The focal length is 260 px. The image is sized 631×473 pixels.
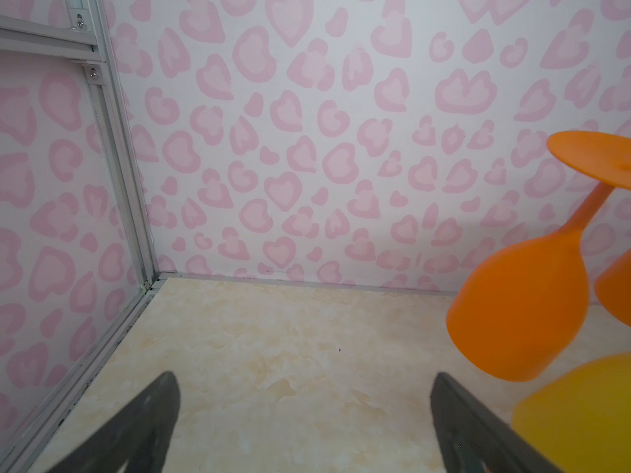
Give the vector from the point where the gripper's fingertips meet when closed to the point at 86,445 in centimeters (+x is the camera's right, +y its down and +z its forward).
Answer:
(-4.9, -0.4, -3.3)

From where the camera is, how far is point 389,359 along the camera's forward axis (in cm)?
43.7

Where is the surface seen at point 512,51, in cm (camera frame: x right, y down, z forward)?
(31.3, -27.7, 44.1)

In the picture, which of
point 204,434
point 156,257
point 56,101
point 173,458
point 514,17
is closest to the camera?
point 173,458

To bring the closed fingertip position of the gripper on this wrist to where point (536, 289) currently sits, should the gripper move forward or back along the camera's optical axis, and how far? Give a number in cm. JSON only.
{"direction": "forward", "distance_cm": 9.3}

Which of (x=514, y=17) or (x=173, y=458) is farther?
(x=514, y=17)

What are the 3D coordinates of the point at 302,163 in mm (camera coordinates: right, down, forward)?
(-27, -129, 501)

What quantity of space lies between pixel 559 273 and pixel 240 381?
0.375 metres

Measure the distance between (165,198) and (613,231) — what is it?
3.011ft

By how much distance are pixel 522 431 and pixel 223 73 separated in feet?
1.751

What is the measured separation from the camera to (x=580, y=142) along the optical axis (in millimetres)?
164

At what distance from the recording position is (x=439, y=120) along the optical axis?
480mm

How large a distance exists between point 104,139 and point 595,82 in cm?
82.8

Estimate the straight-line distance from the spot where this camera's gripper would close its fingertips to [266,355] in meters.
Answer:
0.357

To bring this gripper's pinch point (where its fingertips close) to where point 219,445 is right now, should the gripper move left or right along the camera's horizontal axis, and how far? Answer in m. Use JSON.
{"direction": "left", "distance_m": 0.110}

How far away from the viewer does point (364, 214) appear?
549 millimetres

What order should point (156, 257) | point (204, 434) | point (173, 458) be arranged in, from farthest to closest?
point (156, 257) → point (204, 434) → point (173, 458)

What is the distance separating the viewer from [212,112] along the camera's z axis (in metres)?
0.458

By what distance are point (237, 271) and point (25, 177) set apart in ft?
1.205

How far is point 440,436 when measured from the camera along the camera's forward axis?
89mm

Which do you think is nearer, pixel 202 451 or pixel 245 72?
pixel 202 451

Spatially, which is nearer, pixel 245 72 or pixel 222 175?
pixel 245 72

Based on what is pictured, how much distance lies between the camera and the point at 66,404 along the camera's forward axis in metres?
0.340

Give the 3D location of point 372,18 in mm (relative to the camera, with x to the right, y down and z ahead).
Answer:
(87, -315, 415)

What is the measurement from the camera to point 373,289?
23.47 inches

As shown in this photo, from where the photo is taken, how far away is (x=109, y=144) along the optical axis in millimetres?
437

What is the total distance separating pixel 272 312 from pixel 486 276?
37.4 cm
